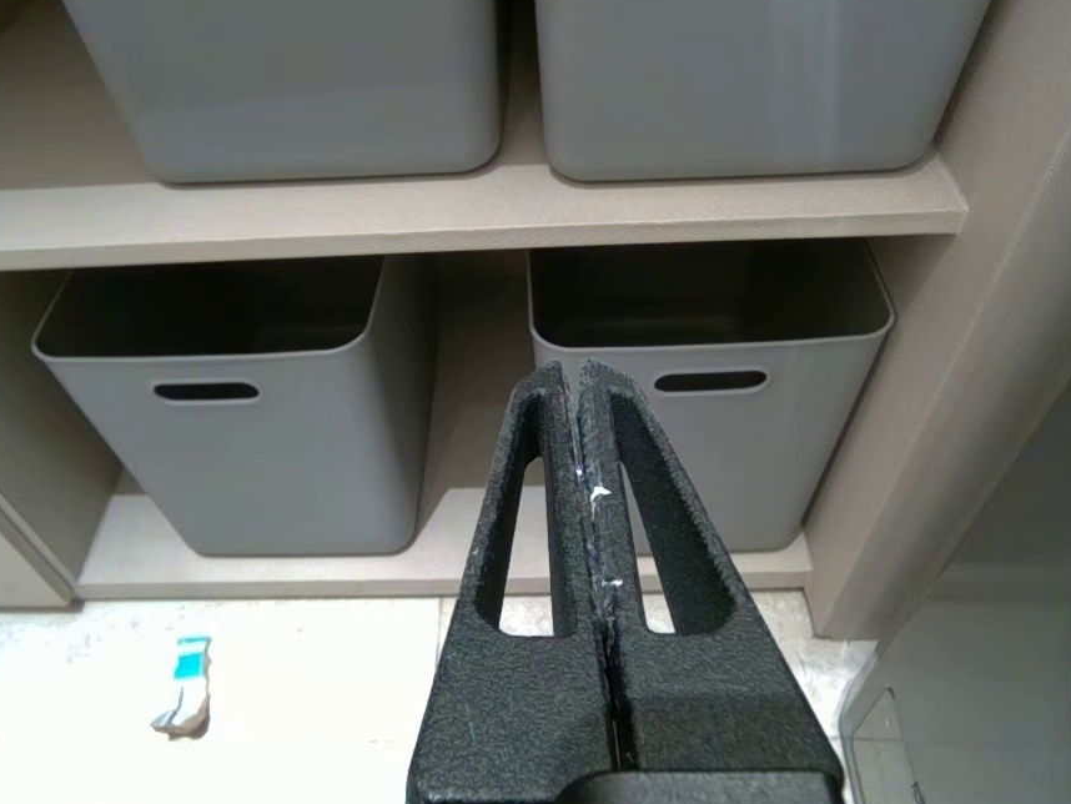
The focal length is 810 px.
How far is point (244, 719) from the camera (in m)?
0.745
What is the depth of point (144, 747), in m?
0.732
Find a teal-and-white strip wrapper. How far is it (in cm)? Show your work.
Pixel: (182, 699)
Opposite edges: (179, 737), (185, 636)
Apparent span = √((185 − 179)² + (737 − 636)²) = 101 px
Actual span ≈ 9.9 cm
Distance = focal length × actual span ÷ apparent span = 810 × 9.9 ÷ 101 = 79.4 cm
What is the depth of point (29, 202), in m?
0.528
